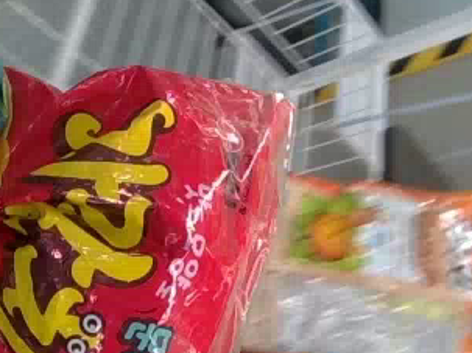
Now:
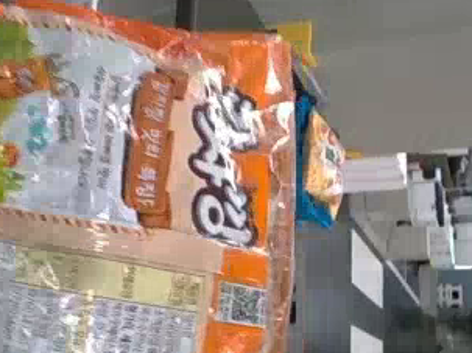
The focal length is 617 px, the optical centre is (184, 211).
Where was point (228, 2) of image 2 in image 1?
[424, 174]
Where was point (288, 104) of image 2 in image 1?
out of view
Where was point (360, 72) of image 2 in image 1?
out of view
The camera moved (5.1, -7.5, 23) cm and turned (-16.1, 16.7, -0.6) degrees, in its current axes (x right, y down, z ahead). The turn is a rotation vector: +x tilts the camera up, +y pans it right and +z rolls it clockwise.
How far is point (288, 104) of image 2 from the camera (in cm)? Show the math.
Match in image 1: out of view, so can't triangulate
Depth ≈ 23.8 cm
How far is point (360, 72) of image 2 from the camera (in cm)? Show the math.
Match in image 1: out of view, so can't triangulate
Depth ≈ 165.7 cm
